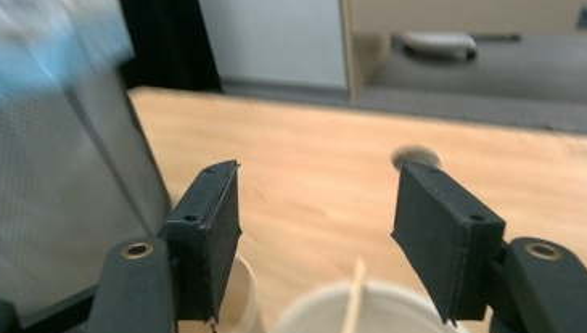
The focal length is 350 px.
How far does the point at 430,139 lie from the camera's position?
0.417 meters

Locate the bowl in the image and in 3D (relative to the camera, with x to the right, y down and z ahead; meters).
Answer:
(383,328), at (0.062, 0.112, 0.242)

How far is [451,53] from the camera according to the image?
1.851m

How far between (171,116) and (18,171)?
370 mm

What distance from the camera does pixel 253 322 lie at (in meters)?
0.196

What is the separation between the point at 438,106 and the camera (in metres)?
1.543

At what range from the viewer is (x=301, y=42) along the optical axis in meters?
1.645

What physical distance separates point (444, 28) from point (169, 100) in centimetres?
114.3

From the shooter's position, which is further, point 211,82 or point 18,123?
point 211,82

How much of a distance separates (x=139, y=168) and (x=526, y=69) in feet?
6.171

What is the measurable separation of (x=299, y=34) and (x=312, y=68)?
0.175 m

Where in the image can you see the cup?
[245,291]

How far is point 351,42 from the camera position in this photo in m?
1.561

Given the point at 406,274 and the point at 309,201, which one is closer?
the point at 406,274

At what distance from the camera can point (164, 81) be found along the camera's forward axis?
1.696 m

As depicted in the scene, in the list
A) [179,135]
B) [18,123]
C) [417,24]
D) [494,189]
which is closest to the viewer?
[18,123]

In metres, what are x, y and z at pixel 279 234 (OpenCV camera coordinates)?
(-0.014, 0.066, 0.343)

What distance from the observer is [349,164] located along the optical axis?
40.6cm

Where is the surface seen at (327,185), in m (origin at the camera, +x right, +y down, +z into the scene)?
(0.037, 0.021, 0.385)
